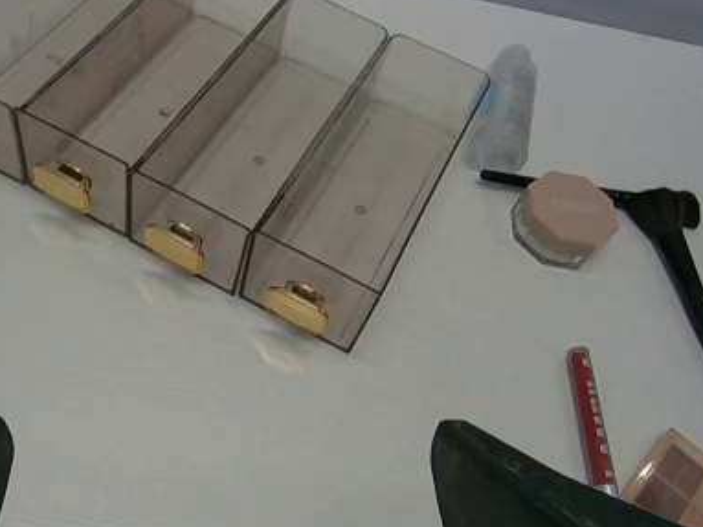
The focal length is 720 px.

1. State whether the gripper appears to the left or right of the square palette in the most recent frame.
left
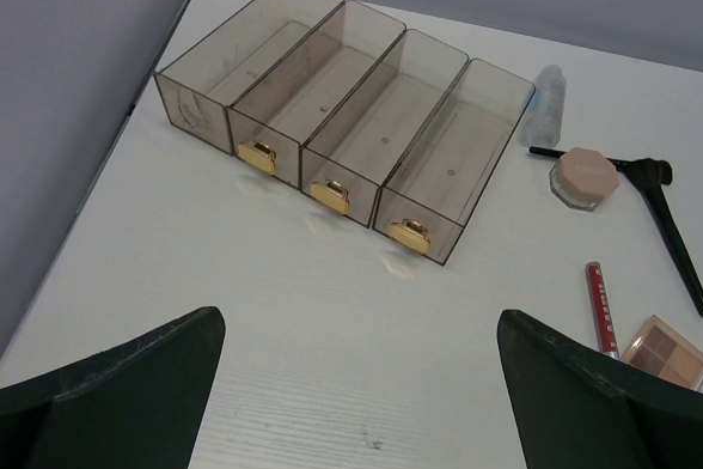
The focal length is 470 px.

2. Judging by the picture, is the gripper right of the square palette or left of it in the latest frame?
left
